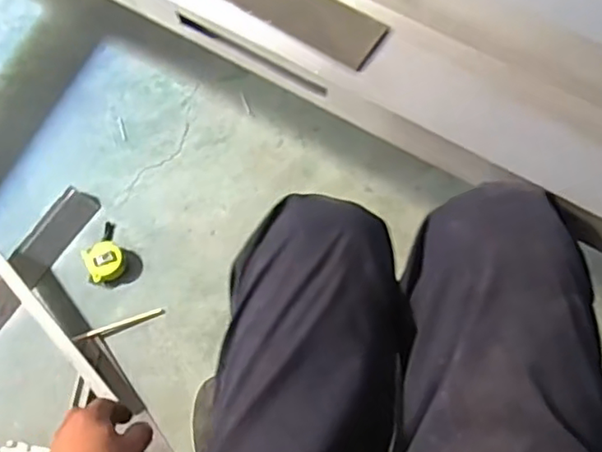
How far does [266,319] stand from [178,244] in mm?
565

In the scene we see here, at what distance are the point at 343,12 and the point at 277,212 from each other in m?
0.199

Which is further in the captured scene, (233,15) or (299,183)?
(299,183)

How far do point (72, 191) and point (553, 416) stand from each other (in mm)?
854

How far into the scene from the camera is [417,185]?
1.060 metres

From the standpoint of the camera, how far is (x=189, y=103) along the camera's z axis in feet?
3.761

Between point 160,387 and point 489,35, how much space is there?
2.238 ft

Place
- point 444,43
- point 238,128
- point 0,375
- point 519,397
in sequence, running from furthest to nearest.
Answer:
1. point 238,128
2. point 0,375
3. point 444,43
4. point 519,397

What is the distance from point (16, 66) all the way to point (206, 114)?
393 millimetres

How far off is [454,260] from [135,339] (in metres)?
0.651

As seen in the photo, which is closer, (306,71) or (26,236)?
(306,71)

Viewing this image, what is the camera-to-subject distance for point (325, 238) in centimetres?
52.5

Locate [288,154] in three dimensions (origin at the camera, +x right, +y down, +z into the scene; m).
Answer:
(-0.023, -0.124, 1.094)

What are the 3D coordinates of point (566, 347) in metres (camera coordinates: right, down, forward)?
(0.191, 0.088, 0.437)

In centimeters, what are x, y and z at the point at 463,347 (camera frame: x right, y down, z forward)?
(11.9, 9.0, 44.5)

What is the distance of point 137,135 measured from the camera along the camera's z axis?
1.122 meters

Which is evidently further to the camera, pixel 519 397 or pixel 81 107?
pixel 81 107

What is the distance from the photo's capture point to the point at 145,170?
1.095m

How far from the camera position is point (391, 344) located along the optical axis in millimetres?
517

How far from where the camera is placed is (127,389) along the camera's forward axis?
0.934m

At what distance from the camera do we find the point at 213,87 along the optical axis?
3.790ft

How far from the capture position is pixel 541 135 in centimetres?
55.7

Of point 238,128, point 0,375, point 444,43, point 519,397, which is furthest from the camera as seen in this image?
point 238,128
